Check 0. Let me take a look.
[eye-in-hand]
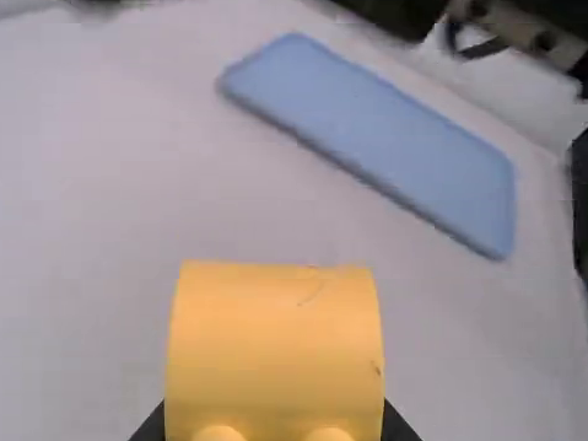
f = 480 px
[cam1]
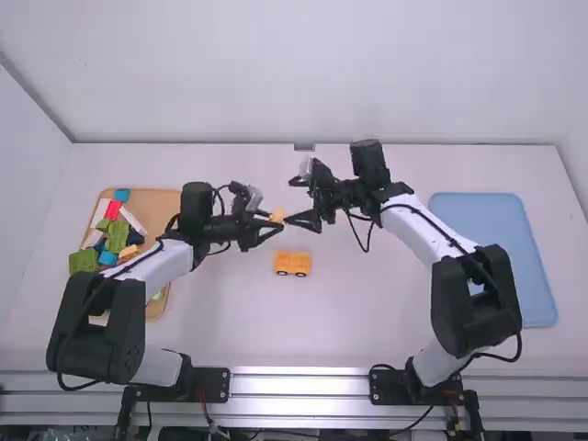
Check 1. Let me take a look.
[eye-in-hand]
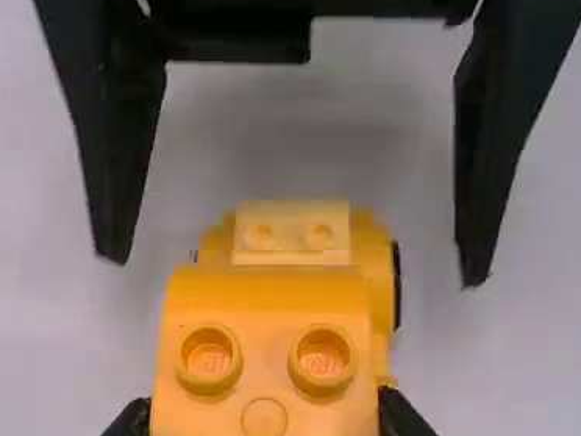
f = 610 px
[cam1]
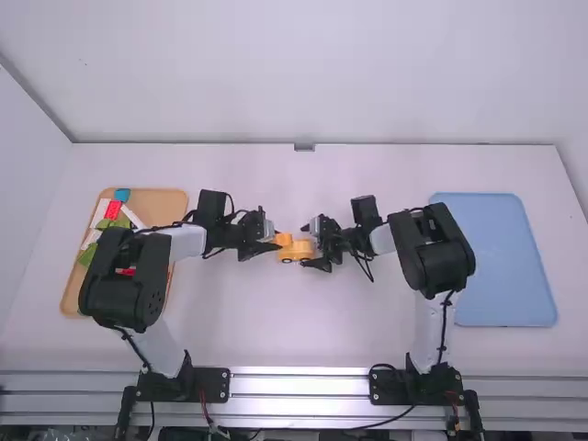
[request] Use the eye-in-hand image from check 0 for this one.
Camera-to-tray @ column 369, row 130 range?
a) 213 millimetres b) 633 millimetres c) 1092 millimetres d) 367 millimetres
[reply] b
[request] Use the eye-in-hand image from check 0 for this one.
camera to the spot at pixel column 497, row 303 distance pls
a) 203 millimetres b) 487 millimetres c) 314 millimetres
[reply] b
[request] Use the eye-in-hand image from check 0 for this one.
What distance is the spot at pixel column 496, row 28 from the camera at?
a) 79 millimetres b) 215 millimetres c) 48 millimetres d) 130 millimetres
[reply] d
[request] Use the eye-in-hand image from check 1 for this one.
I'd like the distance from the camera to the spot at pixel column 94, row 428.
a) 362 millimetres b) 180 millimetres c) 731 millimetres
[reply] b
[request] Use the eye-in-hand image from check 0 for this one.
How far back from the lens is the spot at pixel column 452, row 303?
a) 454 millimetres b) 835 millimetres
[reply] a
